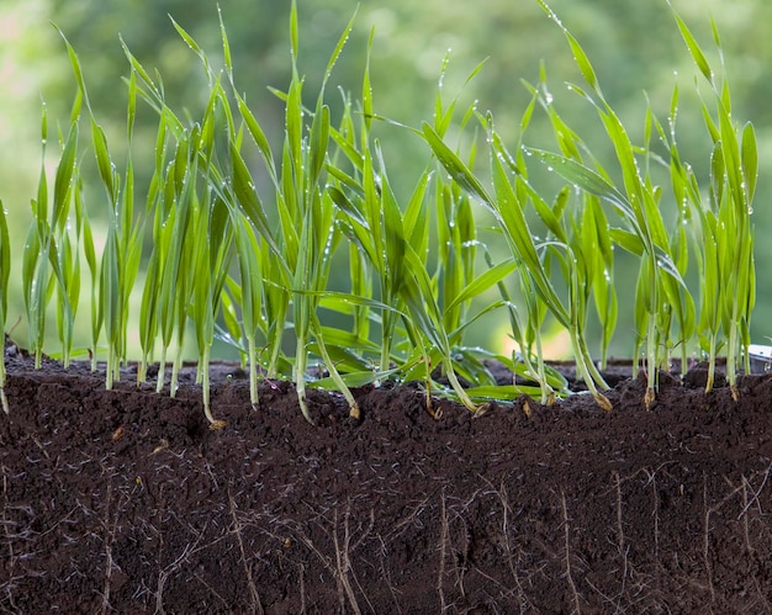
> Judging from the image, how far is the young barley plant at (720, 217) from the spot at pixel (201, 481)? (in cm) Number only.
22.3
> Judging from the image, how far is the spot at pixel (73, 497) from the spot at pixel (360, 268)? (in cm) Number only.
17.6
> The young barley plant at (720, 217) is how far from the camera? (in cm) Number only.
50.0
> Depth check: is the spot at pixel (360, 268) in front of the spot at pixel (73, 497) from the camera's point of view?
No.
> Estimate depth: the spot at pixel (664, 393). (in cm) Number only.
49.4
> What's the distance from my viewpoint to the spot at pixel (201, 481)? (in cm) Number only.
49.7
